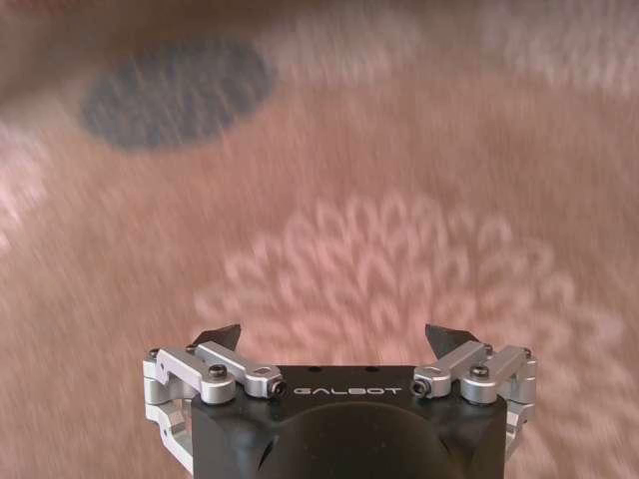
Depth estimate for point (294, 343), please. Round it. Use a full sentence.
Looking through the camera, point (294, 343) is about 37 centimeters away.
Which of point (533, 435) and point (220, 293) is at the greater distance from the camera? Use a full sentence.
Ranking point (533, 435) and point (220, 293) by depth, the farther comes out as point (220, 293).
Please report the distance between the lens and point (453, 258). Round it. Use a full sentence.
The range from the camera to point (453, 258) is 41 centimeters.
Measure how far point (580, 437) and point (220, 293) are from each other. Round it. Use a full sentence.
Taking depth into account, point (580, 437) and point (220, 293) are 34 centimeters apart.
